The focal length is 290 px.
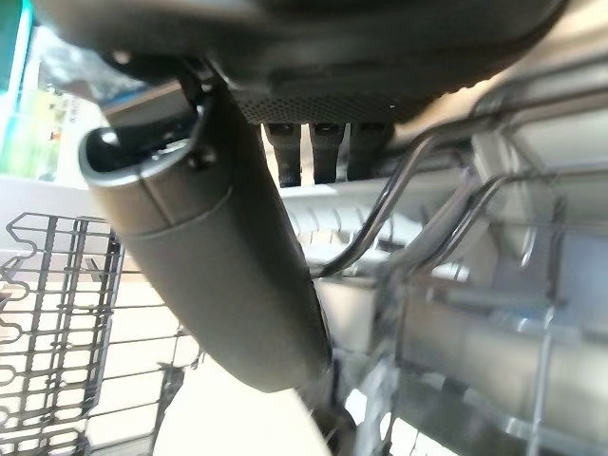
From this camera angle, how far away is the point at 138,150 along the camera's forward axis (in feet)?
0.18

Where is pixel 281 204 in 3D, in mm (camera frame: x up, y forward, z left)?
(9, 74, 6)

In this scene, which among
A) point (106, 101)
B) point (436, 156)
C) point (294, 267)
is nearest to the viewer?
point (106, 101)

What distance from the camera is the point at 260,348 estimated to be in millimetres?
81

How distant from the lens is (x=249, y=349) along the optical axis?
0.08 m

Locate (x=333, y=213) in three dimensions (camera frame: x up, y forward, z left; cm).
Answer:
(1.2, 13.5, -1.4)

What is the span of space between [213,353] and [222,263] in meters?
0.04

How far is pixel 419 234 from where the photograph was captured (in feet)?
0.36

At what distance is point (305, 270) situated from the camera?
83 mm

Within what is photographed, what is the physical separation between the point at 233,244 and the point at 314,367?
5.6 cm

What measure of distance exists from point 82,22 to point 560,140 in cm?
12.9

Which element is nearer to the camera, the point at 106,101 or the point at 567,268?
the point at 106,101

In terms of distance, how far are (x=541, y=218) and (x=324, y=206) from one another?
0.08m

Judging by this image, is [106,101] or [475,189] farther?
[475,189]

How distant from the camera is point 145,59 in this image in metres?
0.05

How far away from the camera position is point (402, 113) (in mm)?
76

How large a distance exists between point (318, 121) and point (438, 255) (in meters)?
0.07

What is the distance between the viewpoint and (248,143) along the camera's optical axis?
0.06m

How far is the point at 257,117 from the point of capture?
0.08 m

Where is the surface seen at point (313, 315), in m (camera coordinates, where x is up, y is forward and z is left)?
(-0.024, 0.087, -0.003)

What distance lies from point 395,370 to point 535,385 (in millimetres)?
48

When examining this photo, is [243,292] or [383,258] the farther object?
[383,258]

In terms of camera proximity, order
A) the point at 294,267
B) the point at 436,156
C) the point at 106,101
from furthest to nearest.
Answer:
the point at 436,156 → the point at 294,267 → the point at 106,101
